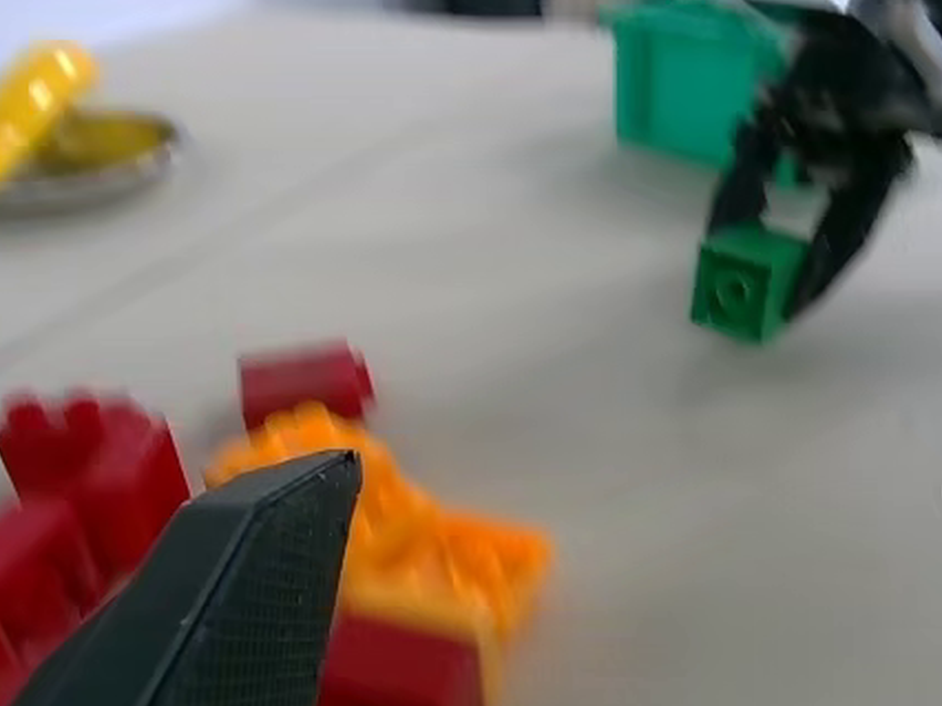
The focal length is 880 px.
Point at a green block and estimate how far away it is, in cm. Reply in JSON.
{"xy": [750, 264], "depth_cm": 32.3}
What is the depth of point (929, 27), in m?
0.304
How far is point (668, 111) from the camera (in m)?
0.524
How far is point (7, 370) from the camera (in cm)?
32.5
